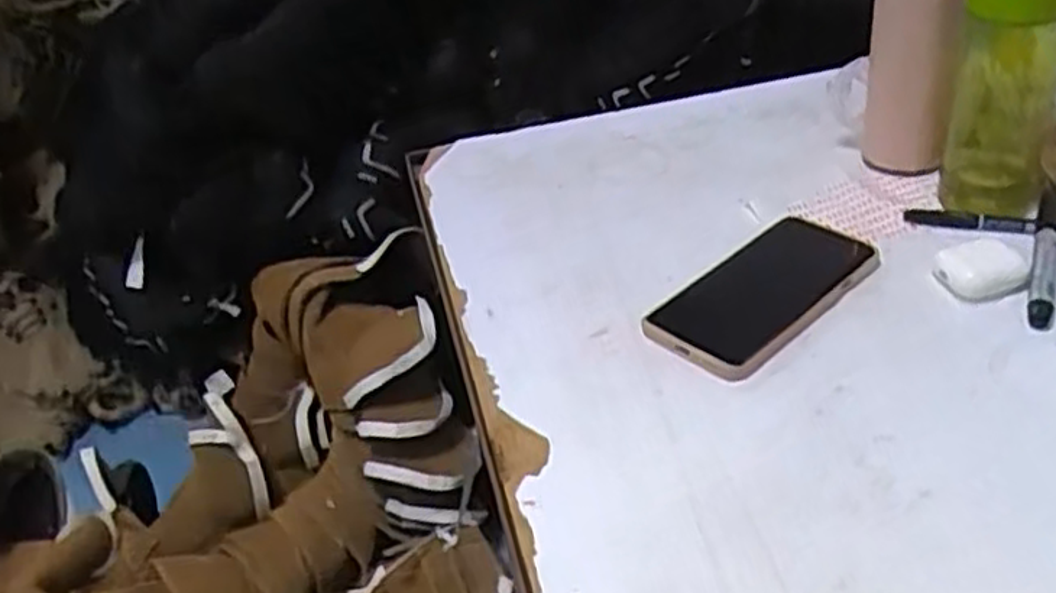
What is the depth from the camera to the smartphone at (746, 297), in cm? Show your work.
Edge pixels: (684, 358), (853, 237)
Real size across the view ≈ 13.4 cm
Size in pixels = sqrt((853 - 684)^2 + (358 - 237)^2) = 208 px
Focal length ≈ 920 px
Distance from the camera = focal length * real size / size in pixels = 920 * 13.4 / 208 = 59.3 cm
